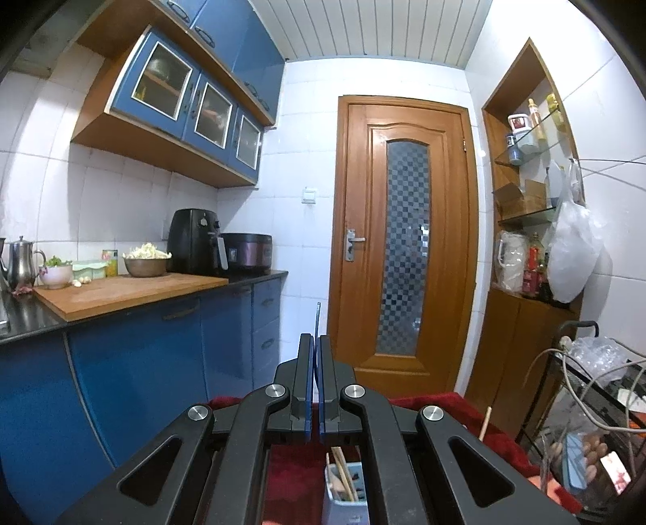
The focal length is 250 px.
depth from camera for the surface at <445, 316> 51.8 in
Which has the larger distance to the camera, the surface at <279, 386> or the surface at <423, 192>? The surface at <423, 192>
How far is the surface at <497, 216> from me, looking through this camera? 42.2 in
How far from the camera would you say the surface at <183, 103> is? 27.5 in
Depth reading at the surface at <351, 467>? 8.4 in
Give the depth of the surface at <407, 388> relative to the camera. 54.7 in
